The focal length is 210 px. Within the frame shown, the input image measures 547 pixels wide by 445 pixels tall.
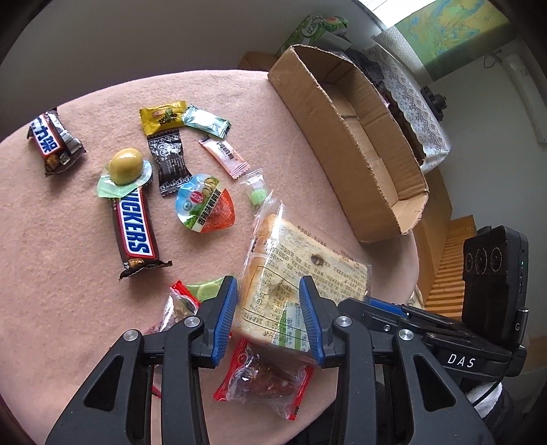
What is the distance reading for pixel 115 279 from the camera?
0.12 meters

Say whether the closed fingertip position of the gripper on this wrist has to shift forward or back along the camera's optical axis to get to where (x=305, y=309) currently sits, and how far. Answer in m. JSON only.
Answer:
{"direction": "back", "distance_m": 0.035}

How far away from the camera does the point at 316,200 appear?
22.2cm

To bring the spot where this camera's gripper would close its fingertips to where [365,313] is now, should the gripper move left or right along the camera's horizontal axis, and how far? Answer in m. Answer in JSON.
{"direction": "right", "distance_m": 0.064}

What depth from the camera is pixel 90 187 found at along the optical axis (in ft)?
0.38

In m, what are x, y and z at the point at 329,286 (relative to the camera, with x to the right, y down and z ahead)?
(0.042, 0.041, 0.140)

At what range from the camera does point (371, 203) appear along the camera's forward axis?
0.20 metres

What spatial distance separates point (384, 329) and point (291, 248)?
3.27 inches

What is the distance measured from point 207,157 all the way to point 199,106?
0.06m

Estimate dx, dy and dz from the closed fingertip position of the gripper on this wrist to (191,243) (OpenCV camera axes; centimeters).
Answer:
(-5.8, -2.3, 2.0)

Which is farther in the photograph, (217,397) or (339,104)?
(339,104)

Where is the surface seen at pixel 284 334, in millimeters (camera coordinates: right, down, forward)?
(9, 64, 114)

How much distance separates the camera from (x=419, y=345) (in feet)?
0.18

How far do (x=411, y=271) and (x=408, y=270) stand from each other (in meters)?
0.01

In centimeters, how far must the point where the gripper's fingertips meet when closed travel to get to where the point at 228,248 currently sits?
5.0

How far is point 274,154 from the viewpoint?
0.681 feet

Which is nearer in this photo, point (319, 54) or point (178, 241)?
point (178, 241)

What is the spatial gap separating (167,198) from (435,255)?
57.97 inches

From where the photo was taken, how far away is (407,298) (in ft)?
0.94

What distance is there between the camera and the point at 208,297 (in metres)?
0.14

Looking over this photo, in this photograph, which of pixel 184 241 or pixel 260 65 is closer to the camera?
pixel 184 241

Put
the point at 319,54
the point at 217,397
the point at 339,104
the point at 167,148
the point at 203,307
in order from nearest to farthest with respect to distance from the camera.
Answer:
the point at 203,307, the point at 217,397, the point at 167,148, the point at 319,54, the point at 339,104

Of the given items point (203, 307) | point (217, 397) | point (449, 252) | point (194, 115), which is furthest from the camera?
point (449, 252)

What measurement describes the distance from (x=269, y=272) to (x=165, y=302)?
8.0cm

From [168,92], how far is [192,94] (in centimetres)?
2.6

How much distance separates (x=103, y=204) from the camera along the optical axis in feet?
0.39

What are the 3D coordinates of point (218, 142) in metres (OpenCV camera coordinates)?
(-0.046, -0.077, 0.175)
